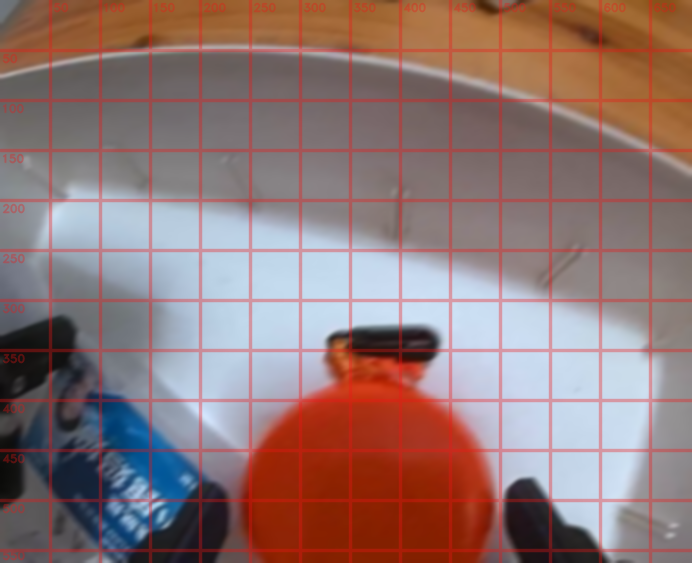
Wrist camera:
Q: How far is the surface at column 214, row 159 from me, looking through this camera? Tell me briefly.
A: Approximately 14.2 centimeters.
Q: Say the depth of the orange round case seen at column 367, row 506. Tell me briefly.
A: 9.7 centimeters, roughly.
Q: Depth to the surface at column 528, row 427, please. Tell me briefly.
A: Its depth is about 13.7 centimeters.
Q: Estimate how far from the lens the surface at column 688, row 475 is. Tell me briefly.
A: The depth is 9.6 centimeters.
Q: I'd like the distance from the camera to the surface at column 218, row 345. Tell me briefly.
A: Its depth is about 15.6 centimeters.
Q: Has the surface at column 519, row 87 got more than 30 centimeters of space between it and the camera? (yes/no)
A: No
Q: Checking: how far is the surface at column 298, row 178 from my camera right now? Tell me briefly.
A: About 14.2 centimeters from the camera.
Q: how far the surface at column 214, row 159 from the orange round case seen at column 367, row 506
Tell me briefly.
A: The distance is about 12.1 centimeters.
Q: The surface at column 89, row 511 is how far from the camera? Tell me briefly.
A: It's 11.2 centimeters away.
